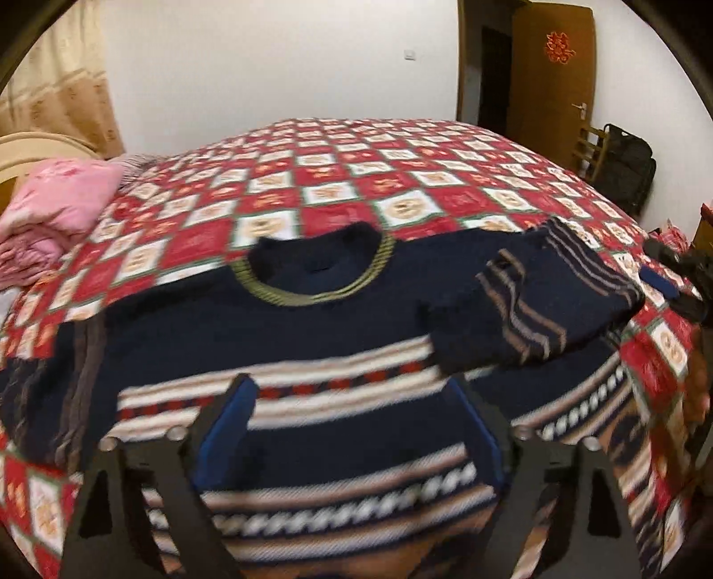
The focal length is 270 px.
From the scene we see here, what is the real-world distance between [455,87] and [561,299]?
2.34 meters

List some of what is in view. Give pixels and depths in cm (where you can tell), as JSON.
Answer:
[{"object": "wooden door", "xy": [553, 89]}, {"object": "navy knit sweater", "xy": [276, 321], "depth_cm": 21.6}, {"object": "dark bag", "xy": [628, 164]}, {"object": "pink folded blanket", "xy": [58, 209]}, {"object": "green-edged collar", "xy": [311, 285], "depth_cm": 24.6}]

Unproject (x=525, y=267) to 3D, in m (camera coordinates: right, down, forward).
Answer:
(0.173, -0.036, 0.225)

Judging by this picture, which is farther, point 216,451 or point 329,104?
point 329,104

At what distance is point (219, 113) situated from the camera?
126.5 cm

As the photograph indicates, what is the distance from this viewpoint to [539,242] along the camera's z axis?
249 millimetres

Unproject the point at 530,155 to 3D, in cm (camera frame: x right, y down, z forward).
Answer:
(56.7, -46.5, 61.7)

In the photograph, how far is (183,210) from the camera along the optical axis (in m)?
0.41

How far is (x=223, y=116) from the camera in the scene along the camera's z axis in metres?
1.29

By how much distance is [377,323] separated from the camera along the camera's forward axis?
211 millimetres

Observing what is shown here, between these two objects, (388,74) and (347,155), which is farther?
(388,74)

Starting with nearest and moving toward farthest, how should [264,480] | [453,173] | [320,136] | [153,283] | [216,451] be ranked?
[216,451] → [264,480] → [153,283] → [453,173] → [320,136]

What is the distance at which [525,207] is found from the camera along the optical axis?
0.35 m

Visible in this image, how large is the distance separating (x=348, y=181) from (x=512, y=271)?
1.058 feet

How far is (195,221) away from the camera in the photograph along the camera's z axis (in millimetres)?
359

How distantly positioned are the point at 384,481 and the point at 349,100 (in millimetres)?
2066

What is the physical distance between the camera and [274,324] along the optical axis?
21.5cm

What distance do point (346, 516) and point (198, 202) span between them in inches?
20.46
